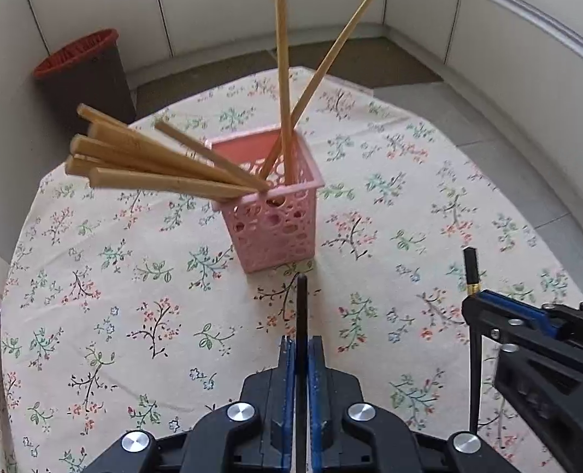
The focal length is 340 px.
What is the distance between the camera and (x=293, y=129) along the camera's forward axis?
25.6 centimetres

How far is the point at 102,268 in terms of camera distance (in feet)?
1.03

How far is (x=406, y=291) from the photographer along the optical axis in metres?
0.28

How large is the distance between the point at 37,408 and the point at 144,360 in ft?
0.46

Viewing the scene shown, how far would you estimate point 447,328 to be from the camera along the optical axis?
262 mm

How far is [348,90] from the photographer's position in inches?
17.62

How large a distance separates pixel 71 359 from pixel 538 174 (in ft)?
3.44

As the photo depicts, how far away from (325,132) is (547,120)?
2.084 feet

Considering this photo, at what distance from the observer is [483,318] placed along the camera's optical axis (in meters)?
0.15

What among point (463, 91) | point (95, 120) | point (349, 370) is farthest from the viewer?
point (463, 91)

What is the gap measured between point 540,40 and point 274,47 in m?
0.90

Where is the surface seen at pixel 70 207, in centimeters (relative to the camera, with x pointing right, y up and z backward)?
(-28.7, 4.4, -37.0)

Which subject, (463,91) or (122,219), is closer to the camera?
(122,219)

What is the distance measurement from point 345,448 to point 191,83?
1158mm

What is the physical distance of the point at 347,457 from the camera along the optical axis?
63 millimetres

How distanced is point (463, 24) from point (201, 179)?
3.240ft

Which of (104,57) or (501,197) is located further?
(104,57)

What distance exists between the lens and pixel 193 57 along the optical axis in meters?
1.04

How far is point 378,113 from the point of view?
430 millimetres

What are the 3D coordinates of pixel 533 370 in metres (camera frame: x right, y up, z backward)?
(0.088, -0.047, -0.092)

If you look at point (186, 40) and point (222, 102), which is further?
point (186, 40)

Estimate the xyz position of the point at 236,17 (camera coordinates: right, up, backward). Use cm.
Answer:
(-19.3, 75.3, -96.2)

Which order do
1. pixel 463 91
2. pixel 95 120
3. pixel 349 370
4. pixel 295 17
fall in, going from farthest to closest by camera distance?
pixel 295 17 > pixel 463 91 > pixel 349 370 > pixel 95 120
